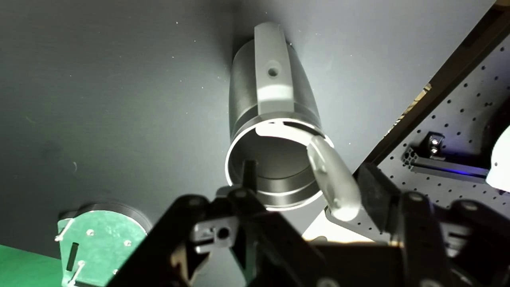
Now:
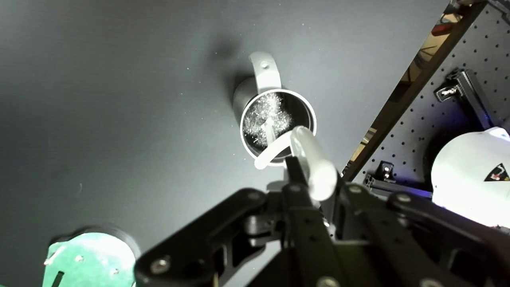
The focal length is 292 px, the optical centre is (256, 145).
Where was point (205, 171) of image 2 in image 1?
[212, 147]
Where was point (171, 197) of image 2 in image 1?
[176, 174]
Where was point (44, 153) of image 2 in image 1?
[26, 132]
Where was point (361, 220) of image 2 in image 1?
on the gripper
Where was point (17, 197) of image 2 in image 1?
[12, 176]
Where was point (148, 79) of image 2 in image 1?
[128, 40]
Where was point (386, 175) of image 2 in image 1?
[433, 150]
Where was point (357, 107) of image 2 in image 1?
[407, 65]
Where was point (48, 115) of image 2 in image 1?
[17, 89]
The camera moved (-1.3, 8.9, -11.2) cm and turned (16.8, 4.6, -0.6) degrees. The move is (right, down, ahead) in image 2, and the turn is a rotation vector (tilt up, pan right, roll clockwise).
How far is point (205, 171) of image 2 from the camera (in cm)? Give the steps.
In image 1: (212, 147)
Lens distortion: small
With the camera's turn undone = (212, 147) rotated by (-16.8, -4.6, 0.6) degrees = (184, 236)
Disparity in y = 236 - 171 = 65 px
Pixels from centre = 236 - 145 = 91 px
Depth = (focal length * move down - pixels from centre * move ahead) / disparity = (292 * 8.9 - 91 * (-11.2)) / 65 = (2598.8 - (-1019.2)) / 65 = 3618 / 65 = 55.7 cm
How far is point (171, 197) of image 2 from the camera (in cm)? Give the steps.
In image 1: (176, 174)
Lens distortion: small
With the camera's turn undone = (176, 174) rotated by (-16.8, -4.6, 0.6) degrees = (142, 267)
Disparity in y = 267 - 197 = 70 px
Pixels from centre = 267 - 145 = 122 px
Depth = (focal length * move down - pixels from centre * move ahead) / disparity = (292 * 8.9 - 122 * (-11.2)) / 70 = (2598.8 - (-1366.4)) / 70 = 3965.2 / 70 = 56.6 cm
